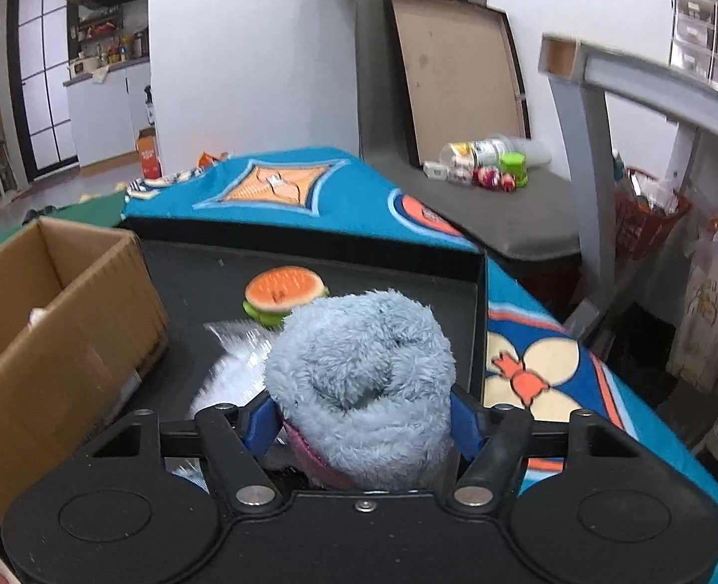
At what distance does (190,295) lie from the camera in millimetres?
314

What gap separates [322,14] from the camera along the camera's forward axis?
4.159 feet

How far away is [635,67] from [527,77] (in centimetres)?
70.7

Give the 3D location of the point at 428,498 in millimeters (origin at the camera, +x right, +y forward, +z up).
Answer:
(12, 56, -35)

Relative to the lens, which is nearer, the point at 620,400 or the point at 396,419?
the point at 396,419

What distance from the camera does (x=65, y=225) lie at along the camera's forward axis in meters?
0.224

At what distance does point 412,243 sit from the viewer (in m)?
0.313

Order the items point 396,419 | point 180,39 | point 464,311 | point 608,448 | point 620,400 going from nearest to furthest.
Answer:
1. point 608,448
2. point 396,419
3. point 620,400
4. point 464,311
5. point 180,39

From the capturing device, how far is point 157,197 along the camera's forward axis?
522 mm

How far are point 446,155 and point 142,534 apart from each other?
73.8cm

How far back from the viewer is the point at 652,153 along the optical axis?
51.0 centimetres

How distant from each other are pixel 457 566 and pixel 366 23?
32.76 inches

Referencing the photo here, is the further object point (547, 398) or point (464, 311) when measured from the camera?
point (464, 311)

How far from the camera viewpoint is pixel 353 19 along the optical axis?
4.334 feet

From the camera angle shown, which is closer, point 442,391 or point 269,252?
point 442,391

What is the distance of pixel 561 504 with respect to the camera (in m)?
0.048

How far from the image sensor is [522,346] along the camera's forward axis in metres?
0.260

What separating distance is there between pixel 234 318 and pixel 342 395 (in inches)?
8.15

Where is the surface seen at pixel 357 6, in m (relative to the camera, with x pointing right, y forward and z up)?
(-0.007, 0.607, 0.596)

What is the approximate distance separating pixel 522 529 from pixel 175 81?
1.734 meters

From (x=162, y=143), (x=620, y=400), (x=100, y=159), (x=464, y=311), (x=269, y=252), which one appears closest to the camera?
(x=620, y=400)

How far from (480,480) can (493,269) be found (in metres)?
0.305

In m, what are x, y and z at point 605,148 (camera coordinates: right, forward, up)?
(0.253, 0.301, 0.150)
